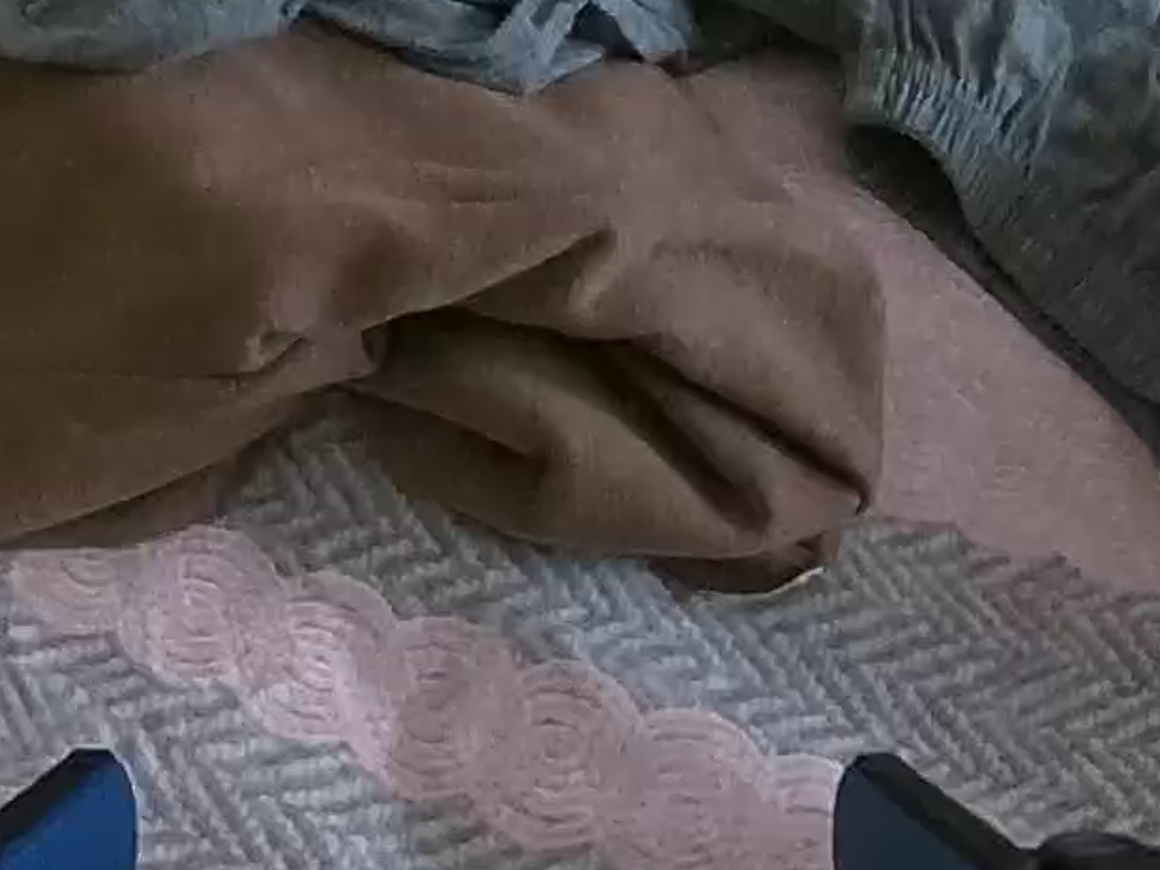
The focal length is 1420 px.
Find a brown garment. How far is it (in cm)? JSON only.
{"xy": [177, 293], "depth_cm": 27.1}
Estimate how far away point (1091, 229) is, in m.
0.320
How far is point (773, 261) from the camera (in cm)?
27.7
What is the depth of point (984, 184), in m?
0.319
